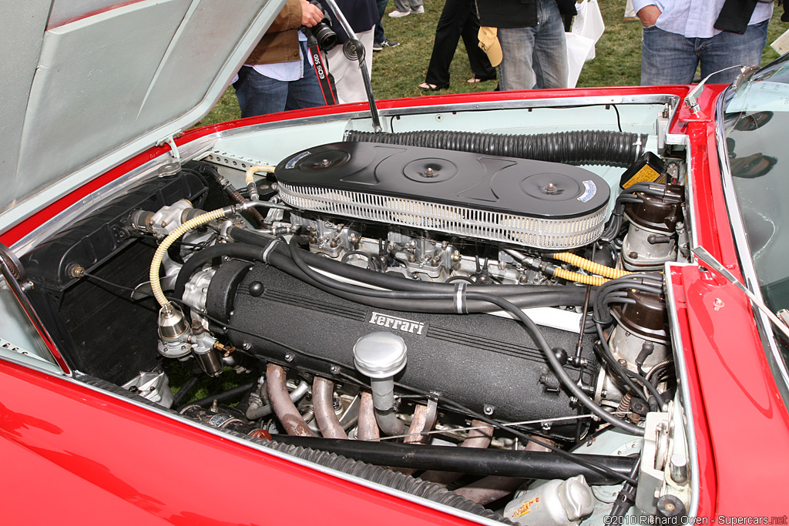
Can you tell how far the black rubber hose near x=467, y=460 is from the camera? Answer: It's roughly 1166 millimeters from the lens.
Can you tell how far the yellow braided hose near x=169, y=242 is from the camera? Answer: It's roughly 1396 millimeters from the lens.
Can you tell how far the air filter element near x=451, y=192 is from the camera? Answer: It's roughly 1278 millimeters from the lens.
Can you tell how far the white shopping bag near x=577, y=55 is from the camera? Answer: It's roughly 3284 millimeters from the lens.
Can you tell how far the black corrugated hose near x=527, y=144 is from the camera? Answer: It's roughly 1549 millimeters from the lens.
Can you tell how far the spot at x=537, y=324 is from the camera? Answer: It's roughly 1251 millimeters from the lens.
